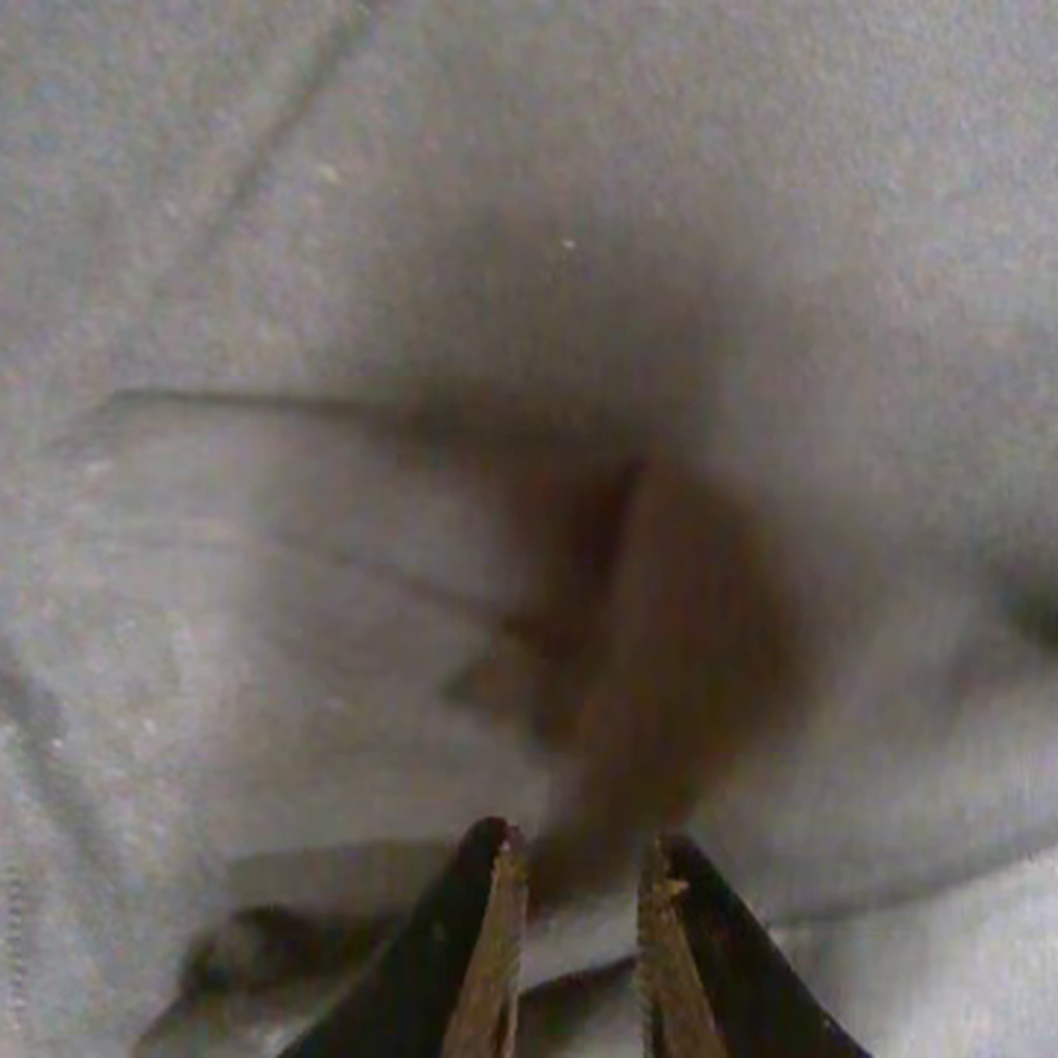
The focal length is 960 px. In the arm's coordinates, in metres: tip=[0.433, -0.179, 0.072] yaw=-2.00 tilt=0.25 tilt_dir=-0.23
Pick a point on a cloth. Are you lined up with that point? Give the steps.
Cloth: at (1038, 289)
Going straight down, the gripper lands at: (604, 636)
Error right in the picture ≈ 0.069 m
Error up in the picture ≈ 0.060 m
Picture right, in the arm's axes = (cos(yaw), sin(yaw)) = (cos(-2.00), sin(-2.00)) = (-0.416, -0.909)
Picture up, in the arm's axes = (-sin(yaw), cos(yaw)) = (0.909, -0.416)
Move = error right × picture right + error up × picture up = 0.069 × (-0.416, -0.909) + 0.060 × (0.909, -0.416) = (0.026, -0.088) m
New position = tip + move = (0.433, -0.179) + (0.026, -0.088) = (0.459, -0.267) m
Distance to move = √(0.026² + (-0.088)²) = 0.092 m
Lined up (within 0.02 m)? 0.092 ≥ 0.02, so no
